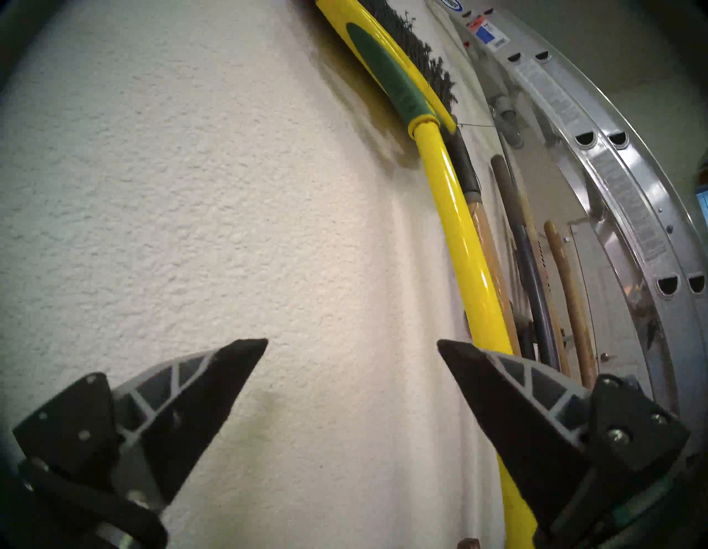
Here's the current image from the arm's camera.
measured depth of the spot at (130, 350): 10 centimeters
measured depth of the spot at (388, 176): 29 centimeters
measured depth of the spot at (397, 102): 24 centimeters
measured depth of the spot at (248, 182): 16 centimeters
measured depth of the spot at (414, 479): 21 centimeters
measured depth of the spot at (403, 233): 29 centimeters
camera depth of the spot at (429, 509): 22 centimeters
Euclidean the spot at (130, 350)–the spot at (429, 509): 28 centimeters
